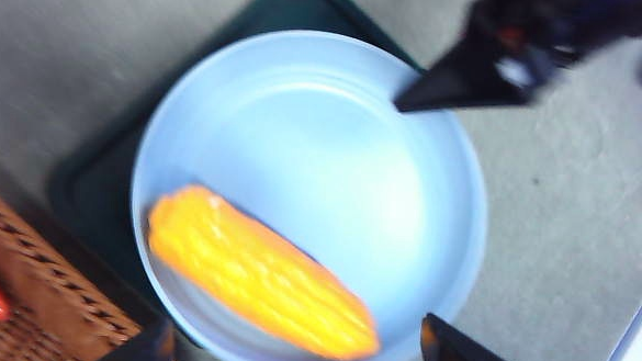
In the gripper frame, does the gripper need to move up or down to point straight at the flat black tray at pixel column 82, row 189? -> In the end effector's frame, the vertical direction toward the flat black tray at pixel column 82, row 189 is down.
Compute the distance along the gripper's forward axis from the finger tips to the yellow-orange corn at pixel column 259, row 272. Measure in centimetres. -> Close to 14.5 centimetres.
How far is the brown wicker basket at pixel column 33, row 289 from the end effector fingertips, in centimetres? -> 21.8 centimetres.
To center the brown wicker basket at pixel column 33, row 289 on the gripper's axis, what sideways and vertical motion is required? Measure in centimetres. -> Go 15.0 centimetres to the left and 6.9 centimetres down.
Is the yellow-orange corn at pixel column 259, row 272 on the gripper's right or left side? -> Left!
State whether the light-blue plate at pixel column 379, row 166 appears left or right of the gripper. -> Looks like right.
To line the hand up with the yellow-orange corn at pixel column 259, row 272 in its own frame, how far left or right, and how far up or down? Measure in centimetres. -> The sideways and vertical offset from the gripper's axis to the yellow-orange corn at pixel column 259, row 272 is 2.3 centimetres to the left and 6.0 centimetres down.
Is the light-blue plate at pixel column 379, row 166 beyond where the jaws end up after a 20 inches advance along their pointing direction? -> No.
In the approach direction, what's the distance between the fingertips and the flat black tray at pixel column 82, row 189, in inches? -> Approximately 8.3 inches.
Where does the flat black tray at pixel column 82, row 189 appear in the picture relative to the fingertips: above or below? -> In the picture, the flat black tray at pixel column 82, row 189 is above the fingertips.
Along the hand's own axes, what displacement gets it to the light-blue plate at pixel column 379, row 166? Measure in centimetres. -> In the end effector's own frame, reaching the light-blue plate at pixel column 379, row 166 takes a move of 5.4 centimetres to the right, 2.1 centimetres down and 22.7 centimetres forward.
